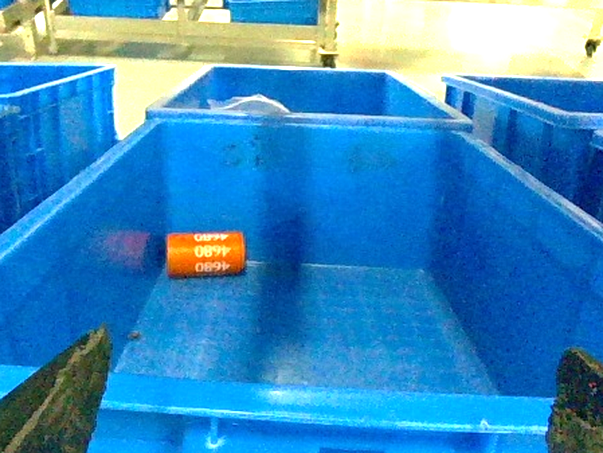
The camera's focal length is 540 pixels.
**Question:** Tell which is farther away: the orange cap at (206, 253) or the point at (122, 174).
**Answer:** the orange cap at (206, 253)

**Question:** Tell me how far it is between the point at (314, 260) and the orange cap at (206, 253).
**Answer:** roughly 12.3cm

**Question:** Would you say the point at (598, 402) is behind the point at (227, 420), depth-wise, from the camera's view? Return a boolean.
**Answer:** false

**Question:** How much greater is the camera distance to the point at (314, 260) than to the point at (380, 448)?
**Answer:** roughly 43.5cm

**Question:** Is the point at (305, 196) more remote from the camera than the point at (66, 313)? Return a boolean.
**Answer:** true

